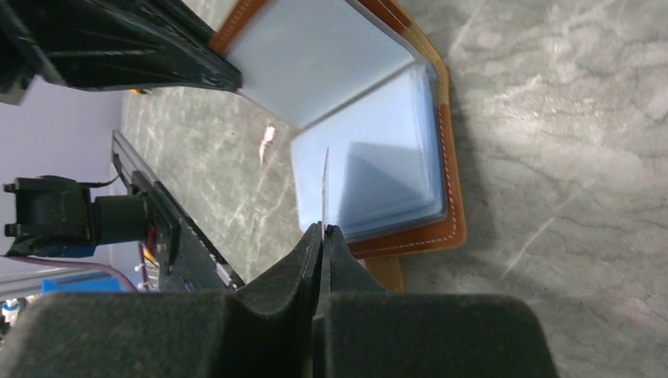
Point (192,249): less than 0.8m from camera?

Yes.

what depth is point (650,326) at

0.105m.

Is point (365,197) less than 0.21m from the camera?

Yes.

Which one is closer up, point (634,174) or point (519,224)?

Point (634,174).

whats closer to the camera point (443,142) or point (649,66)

Point (649,66).

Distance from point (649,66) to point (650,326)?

0.078m.

